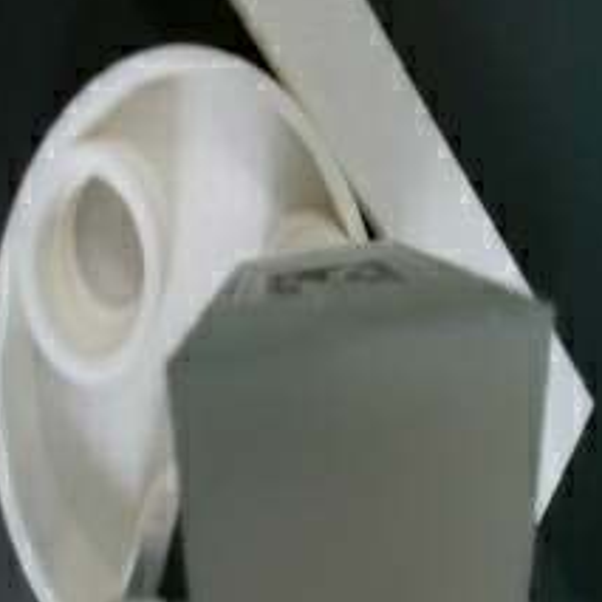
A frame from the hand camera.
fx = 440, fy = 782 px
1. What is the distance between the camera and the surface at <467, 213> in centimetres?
~11.7 cm
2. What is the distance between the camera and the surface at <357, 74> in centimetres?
~10.8 cm
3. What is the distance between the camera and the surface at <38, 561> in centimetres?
~11.8 cm
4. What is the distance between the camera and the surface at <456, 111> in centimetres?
~14.2 cm
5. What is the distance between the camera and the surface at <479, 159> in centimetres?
~14.6 cm
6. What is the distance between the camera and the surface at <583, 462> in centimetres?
~17.0 cm
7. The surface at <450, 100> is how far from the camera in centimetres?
~14.2 cm
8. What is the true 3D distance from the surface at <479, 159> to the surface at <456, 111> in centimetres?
~1.2 cm
